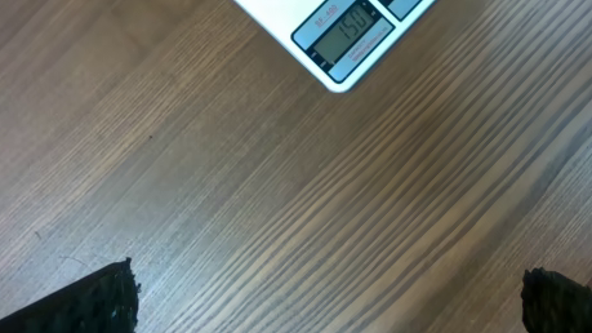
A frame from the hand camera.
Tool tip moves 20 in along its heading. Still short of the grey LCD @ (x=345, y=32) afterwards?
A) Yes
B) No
B) No
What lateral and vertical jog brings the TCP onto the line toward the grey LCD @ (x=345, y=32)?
0.1 in to the right and 0.1 in up
